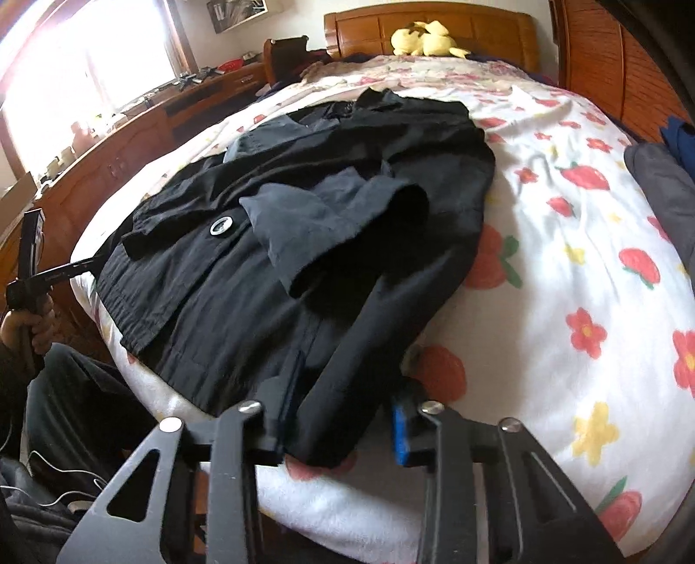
**Find the distance between the point at [432, 431] and the camera. Tell me briefly.**
That's 7.1 cm.

**How far are the point at [192, 382] and the point at [246, 282] from each other? Tell me briefly.**
approx 7.5 cm

**How far away from the viewer does the point at [260, 156] sit? Tell me briefly.**
Roughly 28.0 cm from the viewpoint.

**Find the distance between the point at [277, 354] and the camera. Tell me briefly.**
14.0 cm.

**Measured from the camera, is the point at [402, 134] farther than the point at [192, 382]? (Y/N)**
Y

**If you stretched a string from the point at [432, 431] straight to the point at [260, 156], how long would it be? Tell me briefly.**
That's roughly 31.8 cm.

**In three-dimensional space, how far apart are the point at [277, 354] and the point at [402, 134]? Tell me briefly.**
Approximately 27.1 cm.

**What's the camera's distance to the point at [246, 282]? Tell me briefly.**
That's 17.1 cm.

